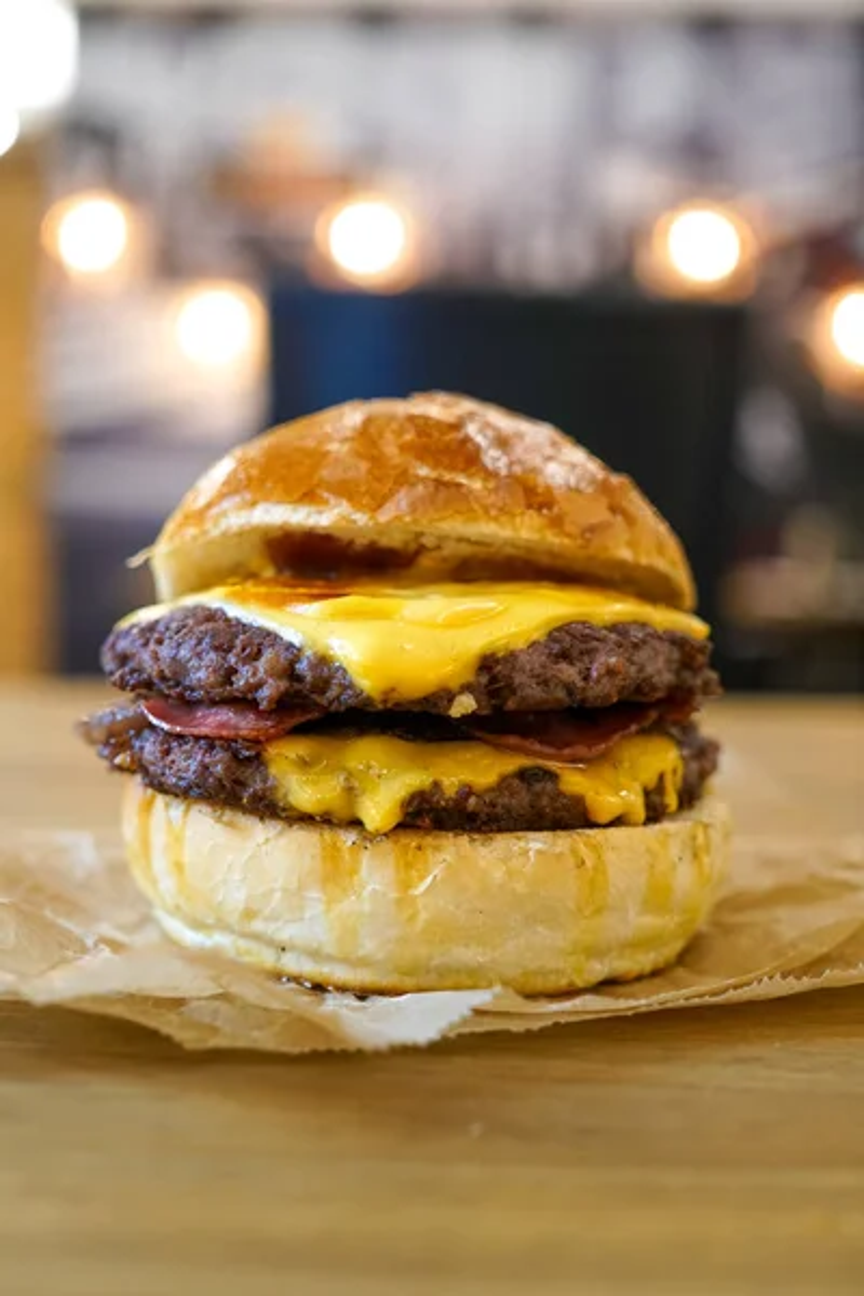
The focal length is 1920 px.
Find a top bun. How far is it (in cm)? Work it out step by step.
Location: (422, 504)
Edges: (184, 500), (668, 525)
Size in pixels = sqrt((668 - 184)^2 + (525 - 500)^2) = 485 px
Actual size ≈ 9.0 cm
Distance from the camera = focal length * actual size / size in pixels = 1920 * 9.0 / 485 = 35.6 cm
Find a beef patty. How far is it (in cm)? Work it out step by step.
Location: (420, 811)
Edges: (91, 741), (692, 802)
Size in pixels = sqrt((692 - 91)^2 + (802 - 741)^2) = 604 px
Actual size ≈ 10.8 cm
Distance from the camera = focal length * actual size / size in pixels = 1920 * 10.8 / 604 = 34.3 cm
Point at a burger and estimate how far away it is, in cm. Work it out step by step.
Location: (417, 709)
Edges: (154, 549), (711, 886)
Size in pixels = sqrt((711 - 154)^2 + (886 - 549)^2) = 651 px
Actual size ≈ 11.7 cm
Distance from the camera = focal length * actual size / size in pixels = 1920 * 11.7 / 651 = 34.5 cm
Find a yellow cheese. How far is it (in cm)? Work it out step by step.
Location: (420, 623)
Edges: (122, 623), (705, 627)
Size in pixels = sqrt((705 - 122)^2 + (627 - 623)^2) = 583 px
Actual size ≈ 10.1 cm
Distance from the camera = focal length * actual size / size in pixels = 1920 * 10.1 / 583 = 33.3 cm
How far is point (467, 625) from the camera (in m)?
0.333
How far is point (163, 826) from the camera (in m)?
0.357
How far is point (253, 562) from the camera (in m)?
0.372
